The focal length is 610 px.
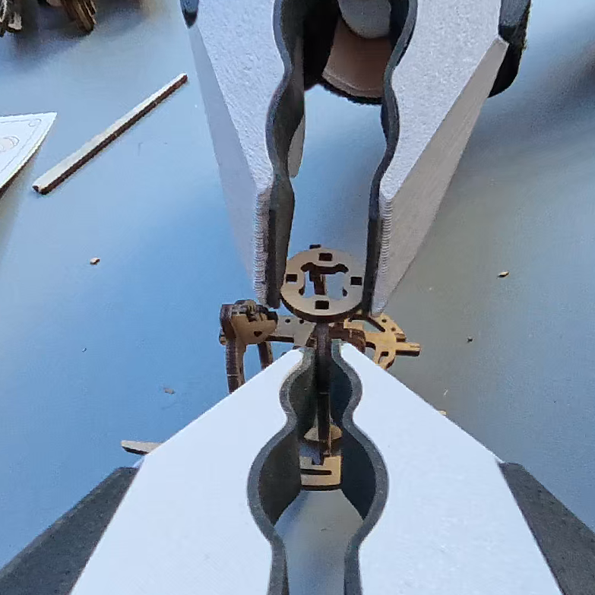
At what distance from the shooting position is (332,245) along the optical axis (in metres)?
0.241

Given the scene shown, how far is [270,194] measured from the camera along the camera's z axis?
5.58 inches

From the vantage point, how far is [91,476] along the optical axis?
192mm

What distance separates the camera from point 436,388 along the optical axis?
0.190 meters

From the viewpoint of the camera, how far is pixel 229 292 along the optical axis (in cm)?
23.4

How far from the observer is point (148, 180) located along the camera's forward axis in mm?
289

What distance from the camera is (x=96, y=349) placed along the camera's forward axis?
8.96 inches

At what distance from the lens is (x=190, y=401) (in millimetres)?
204

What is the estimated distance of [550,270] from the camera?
0.702 feet
